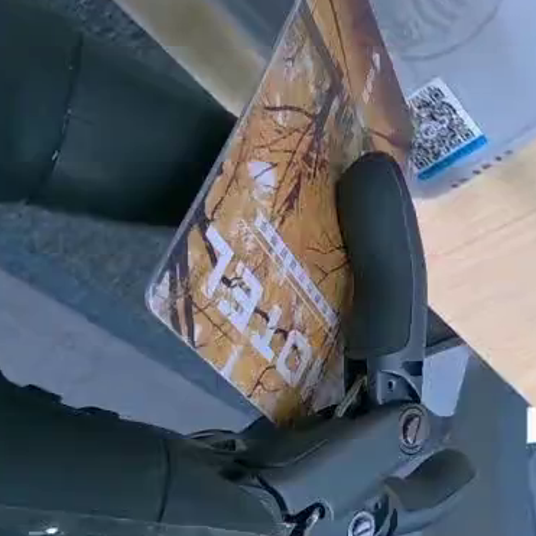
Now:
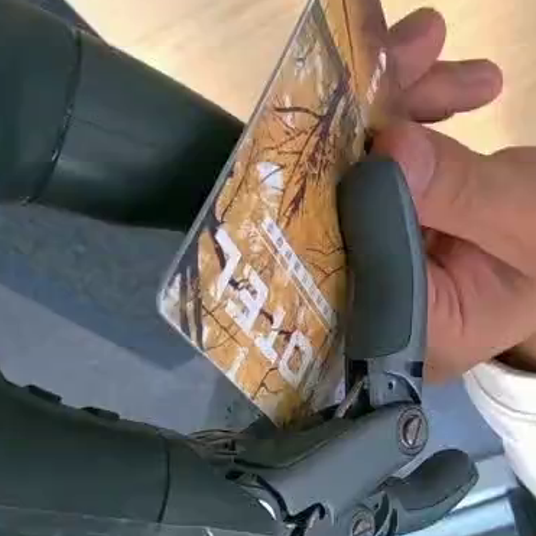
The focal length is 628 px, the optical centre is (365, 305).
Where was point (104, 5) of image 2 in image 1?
[493, 329]
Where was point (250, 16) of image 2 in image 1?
out of view
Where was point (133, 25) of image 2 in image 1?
[518, 343]
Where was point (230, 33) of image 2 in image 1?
out of view
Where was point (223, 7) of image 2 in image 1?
out of view
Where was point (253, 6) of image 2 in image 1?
out of view
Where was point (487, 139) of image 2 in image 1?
out of view
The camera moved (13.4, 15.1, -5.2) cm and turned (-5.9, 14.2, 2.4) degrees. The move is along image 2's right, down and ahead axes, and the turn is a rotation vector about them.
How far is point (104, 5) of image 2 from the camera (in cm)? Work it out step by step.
In image 1: (493, 329)
Lens distortion: small
With the camera's turn undone = (493, 329) rotated by (5.9, -14.2, -2.4) degrees = (335, 262)
Disparity in y = 262 - 5 = 257 px
Pixels from centre = 262 - 305 = -43 px
Depth = (focal length * move down - pixels from centre * move ahead) / disparity = (628 * 15.1 - (-43) * (-5.2)) / 257 = (9482.8 - 223.6) / 257 = 9259.2 / 257 = 36.0 cm
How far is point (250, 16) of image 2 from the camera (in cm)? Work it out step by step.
In image 1: out of view, so can't triangulate
Estimated depth ~ 37.9 cm
